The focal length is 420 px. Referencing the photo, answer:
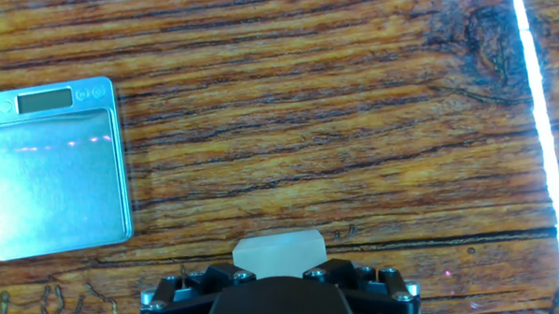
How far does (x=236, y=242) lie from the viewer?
0.327 metres

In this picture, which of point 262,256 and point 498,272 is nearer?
point 262,256

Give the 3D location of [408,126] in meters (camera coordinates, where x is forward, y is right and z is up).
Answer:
(0.331, 0.101, 0.024)

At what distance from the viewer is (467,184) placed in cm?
32.7

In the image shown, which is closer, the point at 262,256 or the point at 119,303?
the point at 262,256

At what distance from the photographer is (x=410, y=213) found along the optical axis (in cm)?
32.6

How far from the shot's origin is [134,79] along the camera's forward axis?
33.5 cm

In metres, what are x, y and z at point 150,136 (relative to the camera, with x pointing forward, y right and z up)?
(0.333, -0.101, 0.016)

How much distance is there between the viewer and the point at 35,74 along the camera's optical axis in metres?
0.336

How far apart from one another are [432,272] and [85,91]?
299 mm

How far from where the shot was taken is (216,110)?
13.13 inches

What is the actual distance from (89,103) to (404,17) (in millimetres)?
254

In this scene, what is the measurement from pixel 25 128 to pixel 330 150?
0.232 meters

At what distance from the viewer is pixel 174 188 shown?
330 millimetres

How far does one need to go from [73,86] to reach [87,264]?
0.450 feet

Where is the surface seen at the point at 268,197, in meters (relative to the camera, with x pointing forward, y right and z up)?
(0.329, -0.008, -0.032)

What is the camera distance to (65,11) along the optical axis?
0.339 metres

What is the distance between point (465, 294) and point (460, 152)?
0.357 ft

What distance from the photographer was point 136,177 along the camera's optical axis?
13.02 inches

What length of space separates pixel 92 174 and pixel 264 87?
14.6 cm

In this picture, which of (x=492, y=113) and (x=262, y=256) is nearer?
(x=262, y=256)
